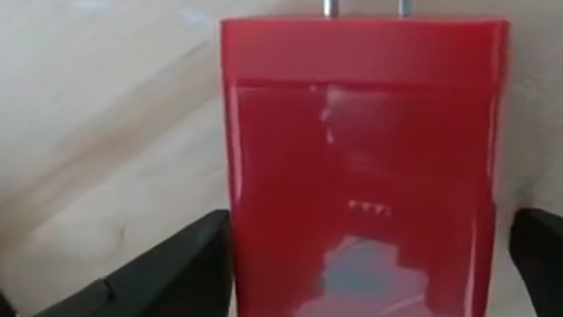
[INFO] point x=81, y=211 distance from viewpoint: 5 in
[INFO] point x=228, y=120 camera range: 4 in
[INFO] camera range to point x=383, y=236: 4 in
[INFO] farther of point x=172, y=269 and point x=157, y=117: point x=157, y=117
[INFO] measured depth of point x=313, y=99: 3 in
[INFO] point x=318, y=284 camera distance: 4 in
